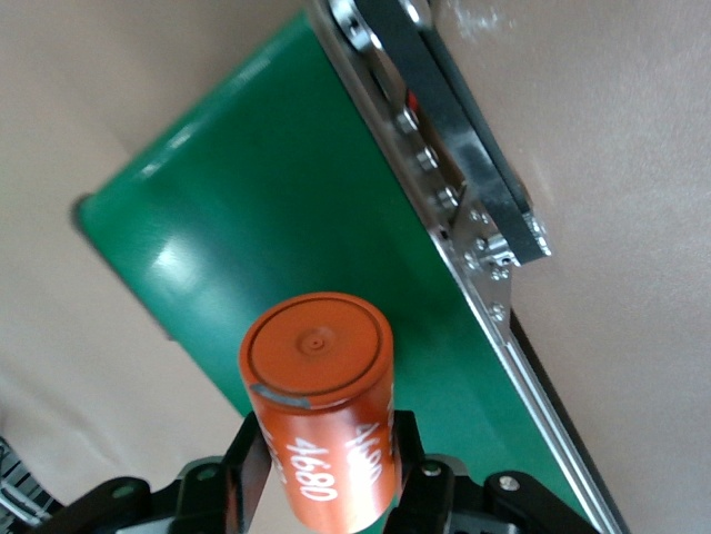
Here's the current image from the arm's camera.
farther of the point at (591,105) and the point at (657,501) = point at (657,501)
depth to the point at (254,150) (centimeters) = 15
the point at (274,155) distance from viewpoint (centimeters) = 15
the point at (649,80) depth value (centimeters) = 16
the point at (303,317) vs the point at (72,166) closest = point at (303,317)
